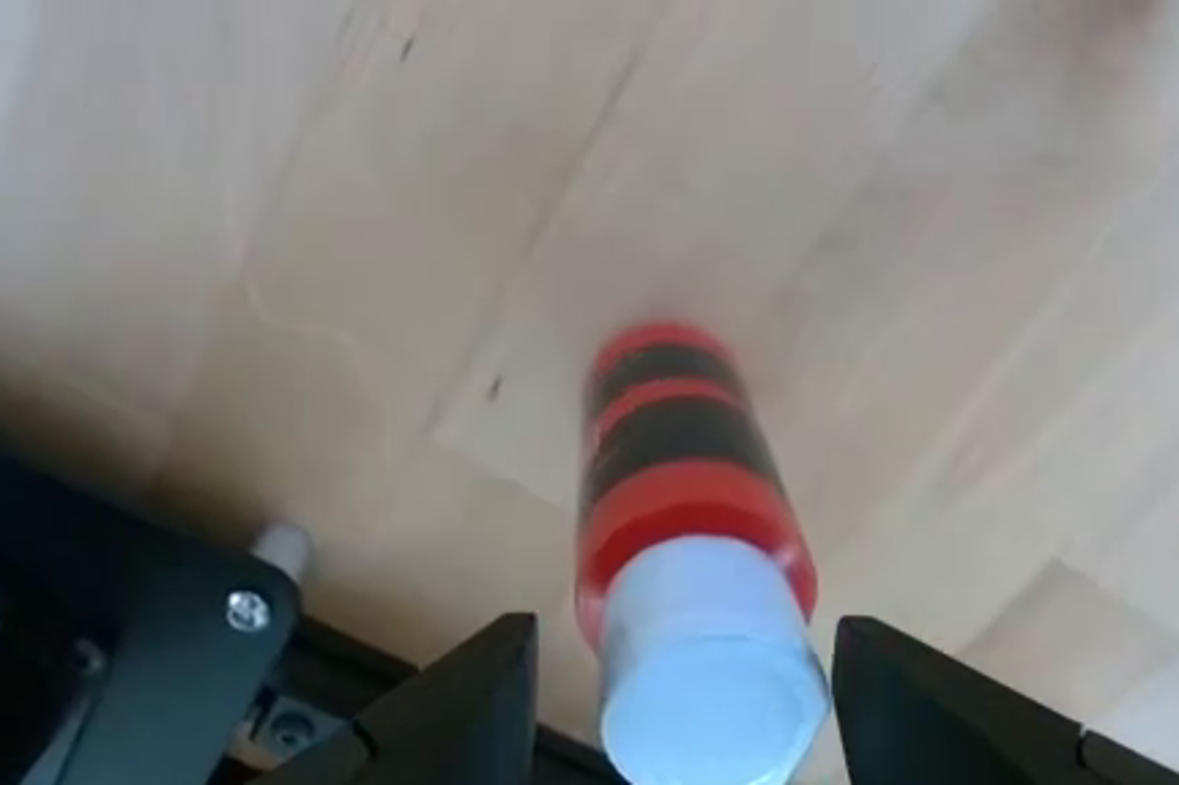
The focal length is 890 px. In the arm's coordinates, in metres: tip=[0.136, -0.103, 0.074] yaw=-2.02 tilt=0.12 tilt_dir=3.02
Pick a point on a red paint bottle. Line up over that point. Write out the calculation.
Red paint bottle: pixel (682, 477)
Spot straight below the gripper: (683, 652)
Gap right in the image ≈ 0.002 m
Gap up in the image ≈ 0.015 m
Image right, in the arm's axes = (cos(yaw), sin(yaw)) = (cos(-2.02), sin(-2.02)) = (-0.434, -0.901)
Image up, in the arm's axes = (-sin(yaw), cos(yaw)) = (0.901, -0.434)
Move = gap right × image right + gap up × image up = 0.002 × (-0.434, -0.901) + 0.015 × (0.901, -0.434) = (0.013, -0.008) m
Goal = tip + move = (0.136, -0.103) + (0.013, -0.008) = (0.149, -0.111) m
Length of the move = √(0.013² + (-0.008)²) = 0.015 m
Already lined up (within 0.02 m)? 0.015 < 0.02, so yes
